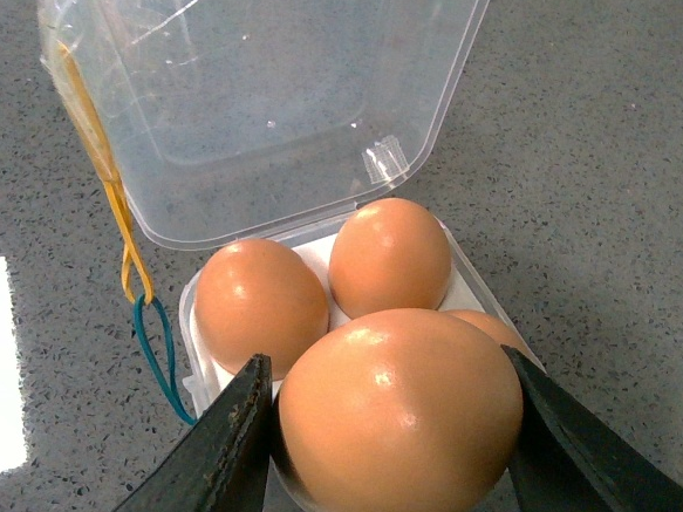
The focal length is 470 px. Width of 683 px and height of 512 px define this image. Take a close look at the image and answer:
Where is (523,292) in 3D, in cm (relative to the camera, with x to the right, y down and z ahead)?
(8.1, 1.6, 20.8)

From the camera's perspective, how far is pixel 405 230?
0.148 m

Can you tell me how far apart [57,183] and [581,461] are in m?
0.248

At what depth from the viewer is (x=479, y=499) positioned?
0.078 m

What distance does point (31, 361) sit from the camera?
0.176 metres

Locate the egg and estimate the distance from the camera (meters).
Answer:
[400,421], 0.074 meters

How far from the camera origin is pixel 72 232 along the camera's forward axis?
0.212 metres

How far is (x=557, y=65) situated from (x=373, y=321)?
1.000 feet

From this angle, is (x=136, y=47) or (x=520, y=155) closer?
(x=136, y=47)

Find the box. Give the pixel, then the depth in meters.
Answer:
(196, 328), 0.148 meters

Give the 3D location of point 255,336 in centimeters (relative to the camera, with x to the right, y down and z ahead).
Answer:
(-2.4, 2.3, 13.3)

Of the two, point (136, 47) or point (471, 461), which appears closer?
point (471, 461)

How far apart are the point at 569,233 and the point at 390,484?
0.193 m

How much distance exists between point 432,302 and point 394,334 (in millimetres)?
71

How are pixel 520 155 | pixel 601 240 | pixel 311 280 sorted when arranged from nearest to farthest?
pixel 311 280 < pixel 601 240 < pixel 520 155

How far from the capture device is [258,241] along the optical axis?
14.2cm

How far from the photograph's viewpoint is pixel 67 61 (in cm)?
9.1

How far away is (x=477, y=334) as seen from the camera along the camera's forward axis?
8.8 centimetres

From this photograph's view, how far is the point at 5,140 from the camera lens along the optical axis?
24.5 centimetres
